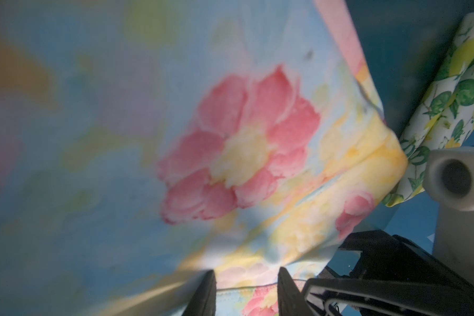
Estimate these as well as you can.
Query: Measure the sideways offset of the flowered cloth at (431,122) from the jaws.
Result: right 18 cm
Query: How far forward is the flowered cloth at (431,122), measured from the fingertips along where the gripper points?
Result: ~11 cm
